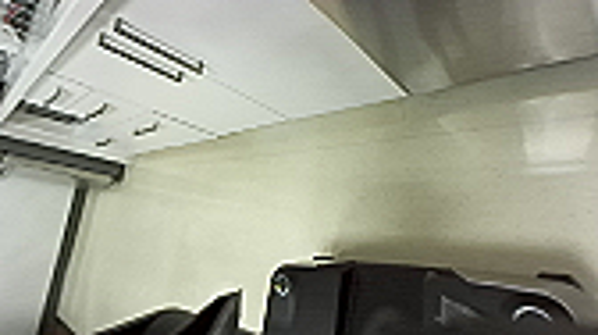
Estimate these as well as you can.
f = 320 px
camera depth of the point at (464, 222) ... 34 inches.
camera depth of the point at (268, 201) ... 55 inches.
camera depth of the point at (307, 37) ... 30 inches.
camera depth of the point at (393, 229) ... 39 inches.
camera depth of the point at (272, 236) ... 53 inches.
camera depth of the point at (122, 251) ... 91 inches.
